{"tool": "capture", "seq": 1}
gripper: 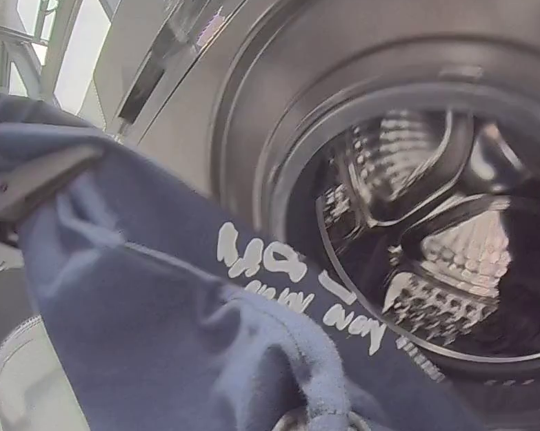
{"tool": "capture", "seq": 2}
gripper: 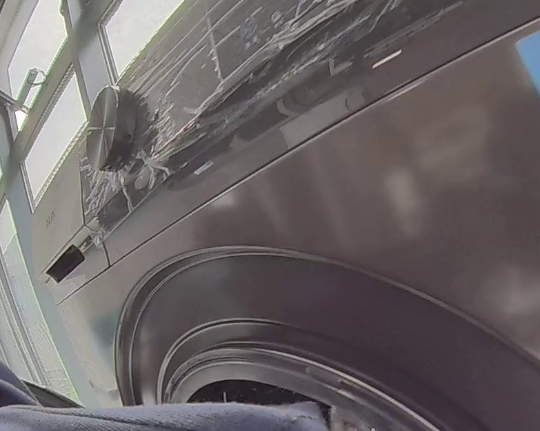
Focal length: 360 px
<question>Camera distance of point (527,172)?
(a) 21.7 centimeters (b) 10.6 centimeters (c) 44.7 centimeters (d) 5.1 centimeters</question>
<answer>(b)</answer>
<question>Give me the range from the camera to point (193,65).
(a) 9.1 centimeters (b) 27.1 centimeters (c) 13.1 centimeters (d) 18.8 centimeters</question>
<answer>(d)</answer>
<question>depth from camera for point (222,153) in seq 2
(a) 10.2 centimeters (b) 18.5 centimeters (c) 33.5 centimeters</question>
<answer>(b)</answer>
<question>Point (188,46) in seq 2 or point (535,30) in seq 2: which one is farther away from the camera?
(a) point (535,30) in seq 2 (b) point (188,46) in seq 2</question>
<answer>(b)</answer>
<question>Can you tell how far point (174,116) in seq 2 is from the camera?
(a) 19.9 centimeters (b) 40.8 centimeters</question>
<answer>(a)</answer>
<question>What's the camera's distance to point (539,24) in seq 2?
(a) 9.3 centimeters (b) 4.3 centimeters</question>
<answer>(a)</answer>
